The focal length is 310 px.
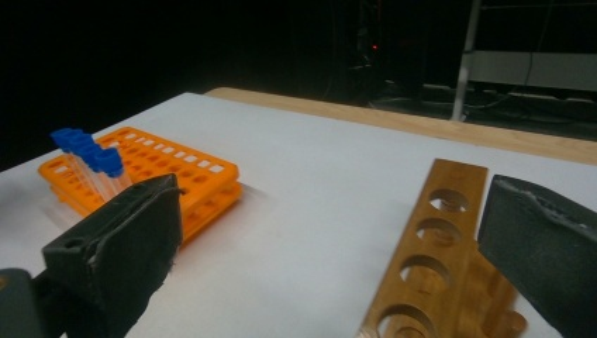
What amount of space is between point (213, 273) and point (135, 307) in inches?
8.45

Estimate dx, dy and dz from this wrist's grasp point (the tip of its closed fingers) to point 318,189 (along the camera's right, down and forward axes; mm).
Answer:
(15, 17, 235)

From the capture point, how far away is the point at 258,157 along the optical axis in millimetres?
424

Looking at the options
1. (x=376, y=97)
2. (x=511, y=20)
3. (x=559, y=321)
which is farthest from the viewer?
(x=376, y=97)

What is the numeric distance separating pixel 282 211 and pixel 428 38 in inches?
60.22

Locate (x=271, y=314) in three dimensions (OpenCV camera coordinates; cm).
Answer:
(-2.0, 11.0, 22.9)

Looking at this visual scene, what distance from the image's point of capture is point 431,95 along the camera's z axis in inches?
79.75

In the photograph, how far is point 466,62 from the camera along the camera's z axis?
147.4 centimetres

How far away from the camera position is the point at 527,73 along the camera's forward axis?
1408 mm

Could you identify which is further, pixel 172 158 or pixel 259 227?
pixel 172 158

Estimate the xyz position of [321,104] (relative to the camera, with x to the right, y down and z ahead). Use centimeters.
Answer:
(4.7, -12.4, 59.9)

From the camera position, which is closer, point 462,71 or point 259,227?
point 259,227

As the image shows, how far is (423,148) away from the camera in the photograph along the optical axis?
390mm

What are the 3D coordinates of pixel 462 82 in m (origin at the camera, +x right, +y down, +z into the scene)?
(0.827, -0.433, 1.530)

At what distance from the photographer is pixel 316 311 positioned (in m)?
0.23

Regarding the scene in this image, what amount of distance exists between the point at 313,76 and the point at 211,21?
22.29 inches

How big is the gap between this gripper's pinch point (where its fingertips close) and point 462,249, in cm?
9.2

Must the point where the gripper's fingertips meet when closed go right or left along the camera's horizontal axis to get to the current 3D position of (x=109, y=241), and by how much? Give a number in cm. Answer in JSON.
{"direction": "left", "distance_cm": 4.5}

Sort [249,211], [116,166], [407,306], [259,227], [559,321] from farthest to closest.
[249,211] → [259,227] → [116,166] → [407,306] → [559,321]

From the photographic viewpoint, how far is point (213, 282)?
26.0 centimetres

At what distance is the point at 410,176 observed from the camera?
346 millimetres

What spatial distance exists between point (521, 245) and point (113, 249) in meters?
0.09

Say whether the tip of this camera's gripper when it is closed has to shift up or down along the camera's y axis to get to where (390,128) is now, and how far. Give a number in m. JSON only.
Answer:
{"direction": "up", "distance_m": 0.070}

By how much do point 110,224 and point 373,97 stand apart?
2.15 meters

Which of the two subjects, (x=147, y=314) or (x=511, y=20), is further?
(x=511, y=20)

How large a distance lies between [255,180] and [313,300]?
179 millimetres

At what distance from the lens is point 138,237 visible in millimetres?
66
